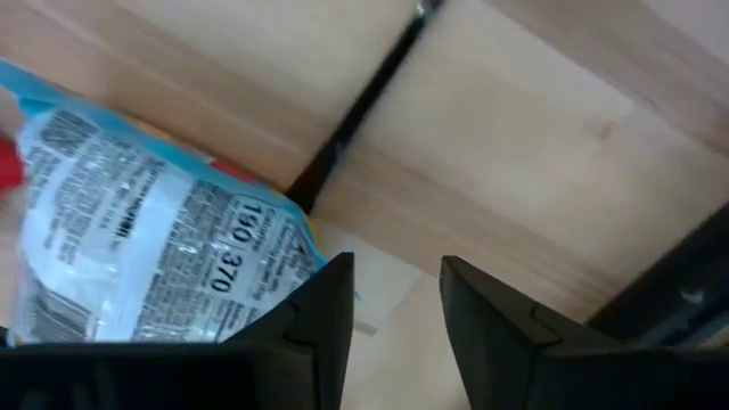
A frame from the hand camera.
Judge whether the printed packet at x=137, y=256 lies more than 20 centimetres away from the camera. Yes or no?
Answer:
no
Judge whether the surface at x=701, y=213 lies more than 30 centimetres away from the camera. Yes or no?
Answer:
no
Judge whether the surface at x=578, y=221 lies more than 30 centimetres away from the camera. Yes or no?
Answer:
no
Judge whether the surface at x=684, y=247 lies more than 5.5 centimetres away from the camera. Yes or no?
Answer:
yes
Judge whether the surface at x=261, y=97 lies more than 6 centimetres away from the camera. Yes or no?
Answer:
yes
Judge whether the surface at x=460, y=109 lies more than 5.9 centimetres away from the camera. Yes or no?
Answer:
yes
